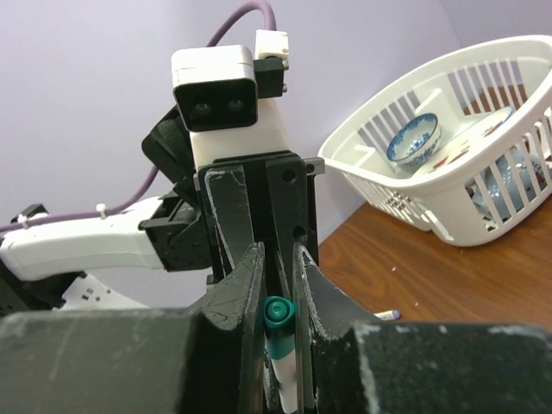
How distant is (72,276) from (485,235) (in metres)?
0.537

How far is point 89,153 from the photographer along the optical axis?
61.2 centimetres

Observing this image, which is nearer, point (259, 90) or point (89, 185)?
point (259, 90)

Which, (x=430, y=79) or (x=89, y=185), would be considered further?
(x=430, y=79)

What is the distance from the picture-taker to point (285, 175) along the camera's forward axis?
0.191 metres

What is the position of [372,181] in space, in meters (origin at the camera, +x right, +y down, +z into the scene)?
(0.128, -0.045, 0.489)

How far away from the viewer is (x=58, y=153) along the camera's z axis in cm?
59.7

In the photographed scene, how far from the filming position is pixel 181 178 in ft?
0.922

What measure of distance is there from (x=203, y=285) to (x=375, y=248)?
38.8cm

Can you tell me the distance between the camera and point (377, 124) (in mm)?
755

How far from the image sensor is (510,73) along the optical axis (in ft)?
1.825

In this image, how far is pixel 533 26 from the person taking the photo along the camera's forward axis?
2.015 feet

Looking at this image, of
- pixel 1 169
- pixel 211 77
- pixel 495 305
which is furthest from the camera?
pixel 1 169

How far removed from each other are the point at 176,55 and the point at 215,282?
13.6cm

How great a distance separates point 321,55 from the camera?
0.700m

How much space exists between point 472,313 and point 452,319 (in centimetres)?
2.5

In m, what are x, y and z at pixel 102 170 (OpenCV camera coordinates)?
(-0.335, -0.078, 0.624)
